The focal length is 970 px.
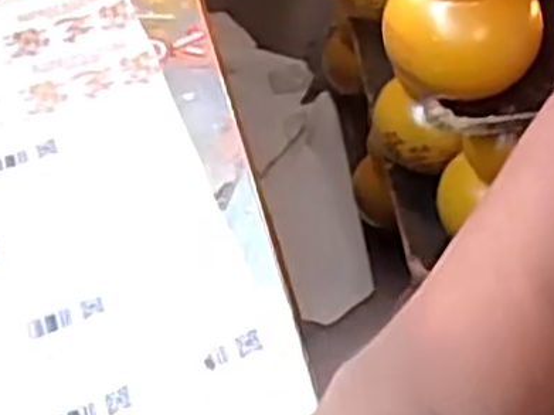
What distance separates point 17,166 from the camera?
47.8 cm

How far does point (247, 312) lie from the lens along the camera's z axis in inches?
15.85

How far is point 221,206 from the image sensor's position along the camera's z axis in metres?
0.449

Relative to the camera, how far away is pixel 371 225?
1032mm

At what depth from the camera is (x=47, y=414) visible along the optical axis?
39.3cm

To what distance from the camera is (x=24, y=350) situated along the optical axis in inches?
16.42

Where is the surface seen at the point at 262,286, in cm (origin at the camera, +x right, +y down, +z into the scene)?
(-0.5, 3.2, 40.8)

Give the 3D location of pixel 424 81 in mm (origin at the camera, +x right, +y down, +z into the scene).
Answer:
(95, -81, 609)

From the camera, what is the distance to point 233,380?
38.6cm

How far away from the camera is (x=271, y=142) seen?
1.300 metres

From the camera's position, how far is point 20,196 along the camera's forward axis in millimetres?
465

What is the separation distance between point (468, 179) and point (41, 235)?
398mm

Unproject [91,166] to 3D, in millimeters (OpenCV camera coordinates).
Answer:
(-87, -20, 471)

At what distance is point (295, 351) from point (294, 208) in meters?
0.858
